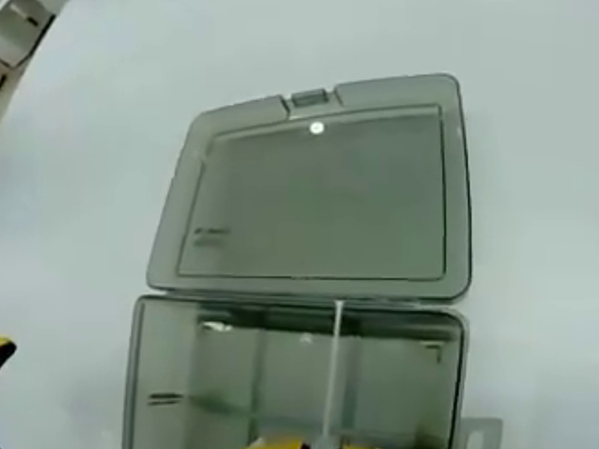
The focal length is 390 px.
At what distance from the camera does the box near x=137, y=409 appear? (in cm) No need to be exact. 17 centimeters.
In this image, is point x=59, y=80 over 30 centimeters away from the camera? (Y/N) Y.
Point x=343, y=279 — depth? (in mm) 164 millimeters.
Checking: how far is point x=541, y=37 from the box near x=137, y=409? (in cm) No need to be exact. 33 centimeters.
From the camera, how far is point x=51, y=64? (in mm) 543 millimeters.
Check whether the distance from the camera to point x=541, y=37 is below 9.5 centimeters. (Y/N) N.
